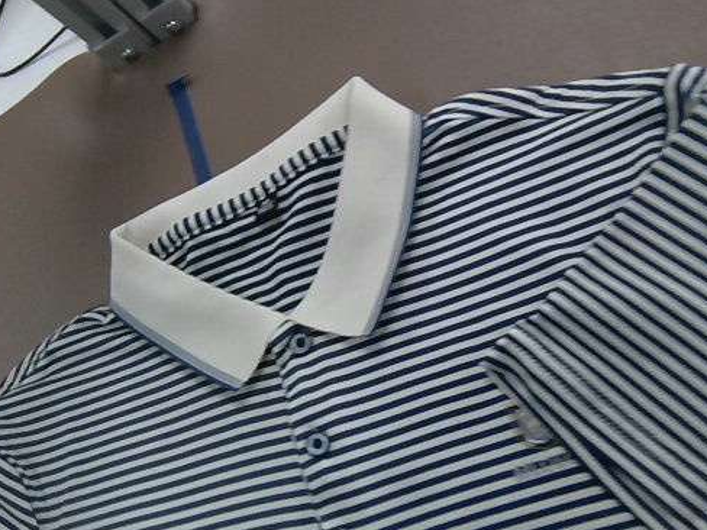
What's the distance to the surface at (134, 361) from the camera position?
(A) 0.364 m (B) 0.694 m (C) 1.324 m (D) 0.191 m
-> (A)
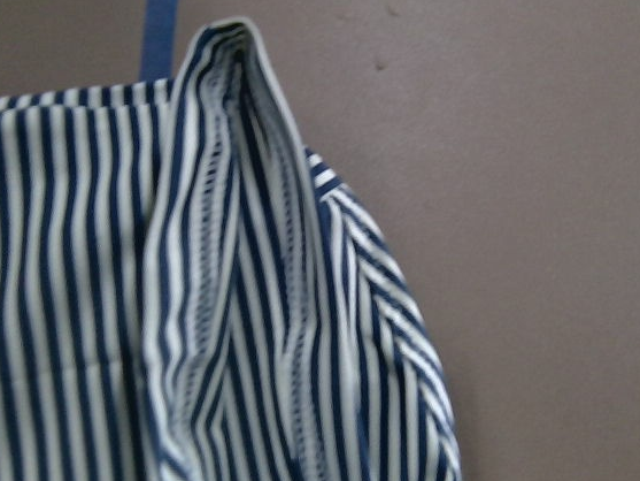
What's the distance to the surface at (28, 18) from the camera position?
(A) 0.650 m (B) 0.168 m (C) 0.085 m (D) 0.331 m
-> (B)
